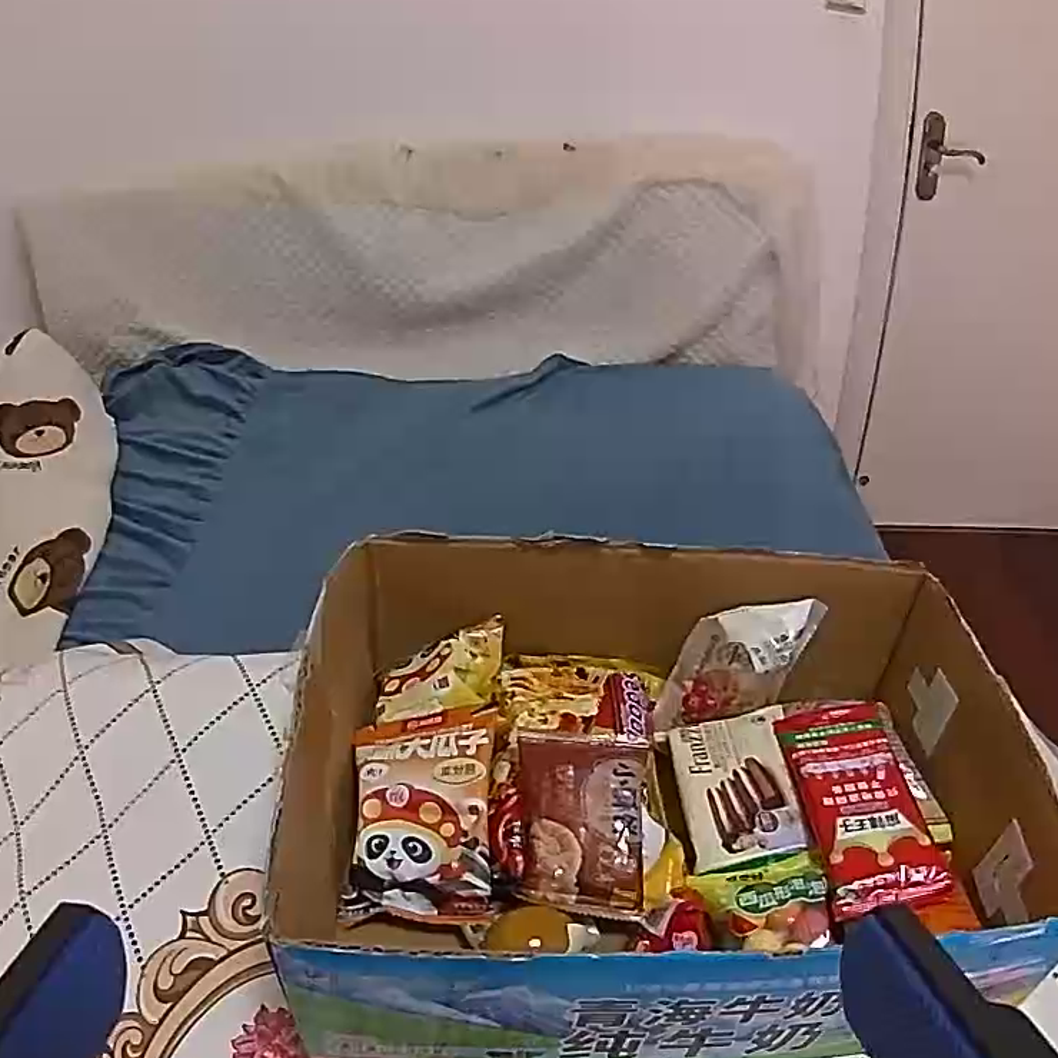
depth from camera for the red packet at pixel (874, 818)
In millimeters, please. 389 millimeters.
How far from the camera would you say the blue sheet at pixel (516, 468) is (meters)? 1.379 meters.
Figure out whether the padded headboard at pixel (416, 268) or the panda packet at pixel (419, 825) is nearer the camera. The panda packet.
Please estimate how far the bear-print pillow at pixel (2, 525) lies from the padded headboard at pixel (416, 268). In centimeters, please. 87.5 centimeters.
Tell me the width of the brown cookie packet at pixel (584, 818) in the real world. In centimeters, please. 5.7 centimeters.
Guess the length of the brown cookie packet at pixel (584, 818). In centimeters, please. 8.4 centimeters.
